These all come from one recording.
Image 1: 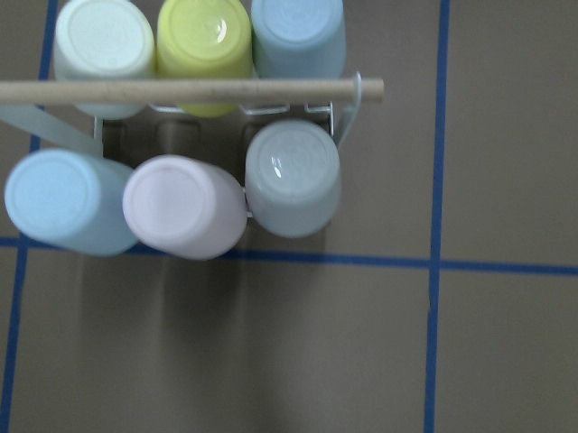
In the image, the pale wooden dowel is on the left.
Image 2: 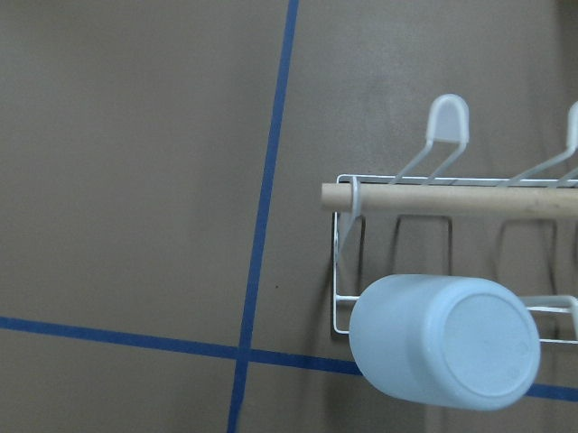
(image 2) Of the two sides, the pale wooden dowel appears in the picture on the right.
